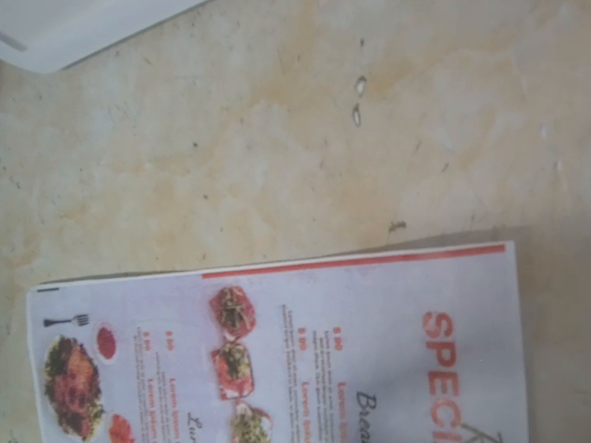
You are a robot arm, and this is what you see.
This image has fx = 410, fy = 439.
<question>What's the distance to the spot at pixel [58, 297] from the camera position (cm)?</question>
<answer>Close to 19.1cm.</answer>
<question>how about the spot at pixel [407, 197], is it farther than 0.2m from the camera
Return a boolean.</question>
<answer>false</answer>
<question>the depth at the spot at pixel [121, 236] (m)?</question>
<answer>I'd estimate 0.166m.</answer>
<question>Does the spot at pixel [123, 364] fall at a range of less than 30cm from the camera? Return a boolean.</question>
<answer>true</answer>
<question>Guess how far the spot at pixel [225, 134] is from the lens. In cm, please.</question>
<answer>The depth is 13.5cm.</answer>
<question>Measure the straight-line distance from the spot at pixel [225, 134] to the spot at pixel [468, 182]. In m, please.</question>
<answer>Roughly 0.077m.</answer>
